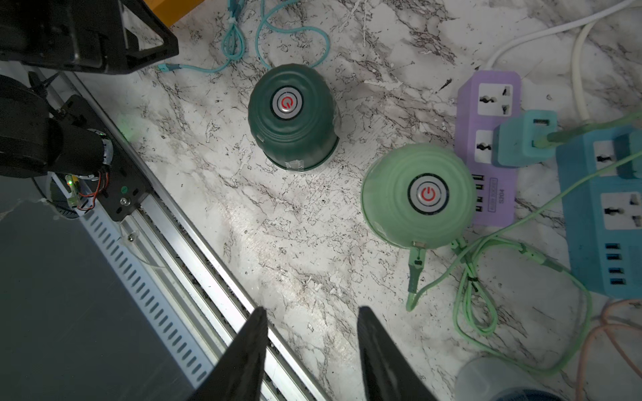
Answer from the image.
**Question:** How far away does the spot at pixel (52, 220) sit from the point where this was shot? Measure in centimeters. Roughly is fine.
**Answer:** 35 cm

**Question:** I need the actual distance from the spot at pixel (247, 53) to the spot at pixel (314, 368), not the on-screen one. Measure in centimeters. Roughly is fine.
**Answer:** 41 cm

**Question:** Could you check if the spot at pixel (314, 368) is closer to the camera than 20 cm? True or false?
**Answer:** false

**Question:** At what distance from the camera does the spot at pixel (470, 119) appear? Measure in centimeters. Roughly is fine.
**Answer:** 25 cm

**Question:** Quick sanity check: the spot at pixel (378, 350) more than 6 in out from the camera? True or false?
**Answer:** false

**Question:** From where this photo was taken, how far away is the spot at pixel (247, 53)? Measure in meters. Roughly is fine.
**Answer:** 0.33 m

